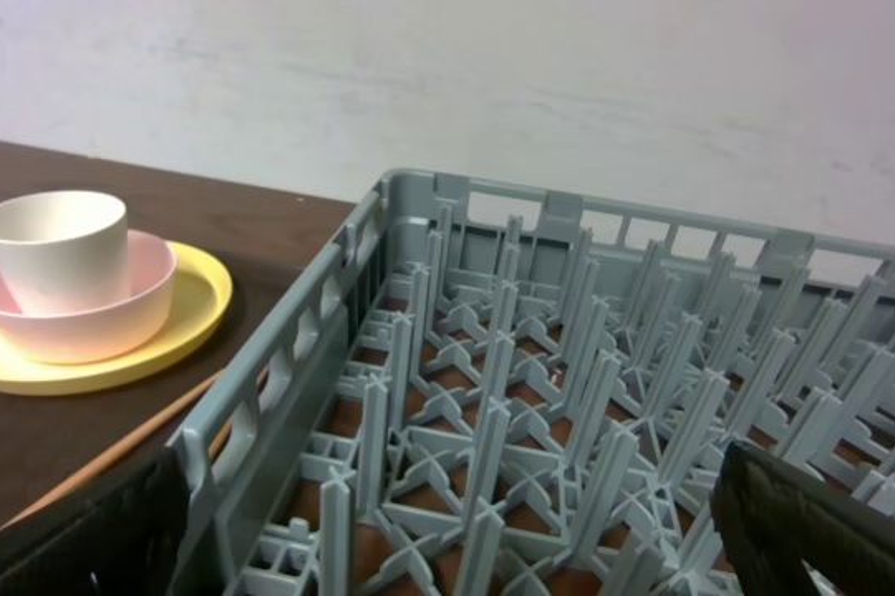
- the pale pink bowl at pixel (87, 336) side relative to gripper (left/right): left
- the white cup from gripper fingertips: 306 millimeters
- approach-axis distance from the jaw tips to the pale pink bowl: 211 millimeters
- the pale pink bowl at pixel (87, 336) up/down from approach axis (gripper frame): down 86 millimeters
